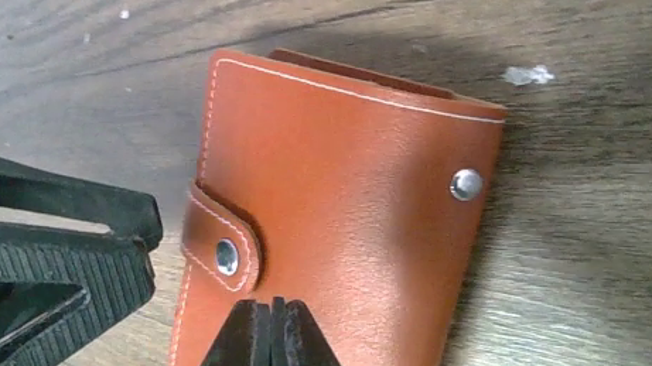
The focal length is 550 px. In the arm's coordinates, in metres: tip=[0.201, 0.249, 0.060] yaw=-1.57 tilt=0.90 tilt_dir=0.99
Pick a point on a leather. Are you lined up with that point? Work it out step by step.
Leather: at (328, 160)
Where the gripper would land if lowered straight down: (374, 300)
Gap right in the image ≈ -0.010 m
Gap up in the image ≈ 0.029 m
Image right, in the arm's axes = (cos(yaw), sin(yaw)) = (cos(-1.57), sin(-1.57)) = (0.001, -1.000)
Image up, in the arm's axes = (-sin(yaw), cos(yaw)) = (1.000, 0.001)
Move = gap right × image right + gap up × image up = -0.010 × (0.001, -1.000) + 0.029 × (1.000, 0.001) = (0.029, 0.010) m
Target = tip + move = (0.201, 0.249) + (0.029, 0.010) = (0.230, 0.259) m
Distance to move = √(0.029² + 0.010²) = 0.031 m
Lined up (within 0.02 m)? 0.031 ≥ 0.02, so no
